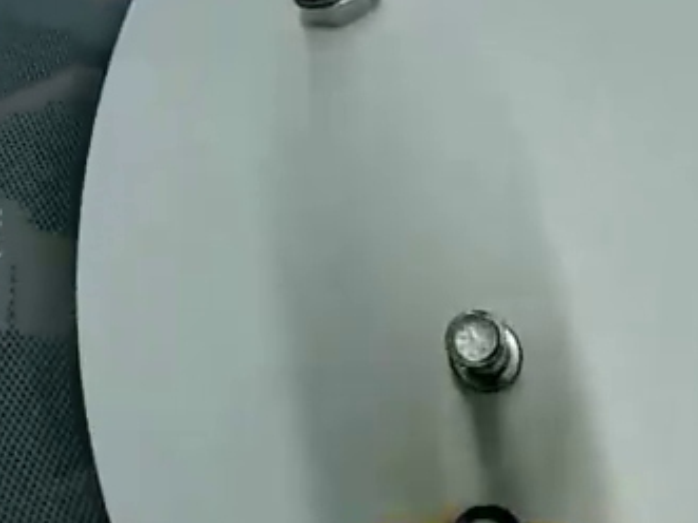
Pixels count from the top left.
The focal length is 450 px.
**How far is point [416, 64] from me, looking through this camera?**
That's 157 mm.

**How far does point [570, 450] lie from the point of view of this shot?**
I'd say 107 mm.

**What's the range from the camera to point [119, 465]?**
156 mm.

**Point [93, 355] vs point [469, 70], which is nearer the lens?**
Going with point [469, 70].

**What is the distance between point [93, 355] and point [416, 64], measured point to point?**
Around 177 mm, point to point.

